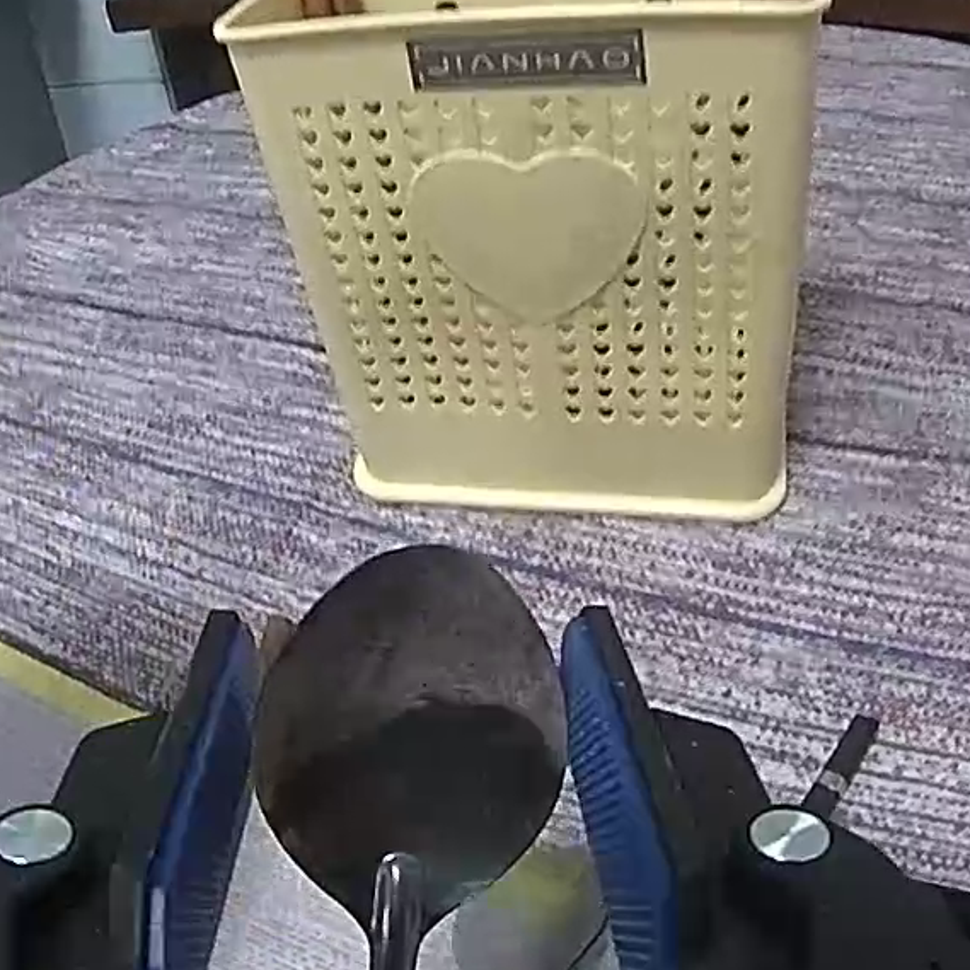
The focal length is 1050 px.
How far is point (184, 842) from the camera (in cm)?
8.0
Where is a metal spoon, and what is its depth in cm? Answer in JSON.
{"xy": [409, 721], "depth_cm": 10.8}
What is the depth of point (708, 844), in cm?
7.6
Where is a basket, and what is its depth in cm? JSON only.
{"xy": [534, 176], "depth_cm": 24.3}
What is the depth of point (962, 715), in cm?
22.9
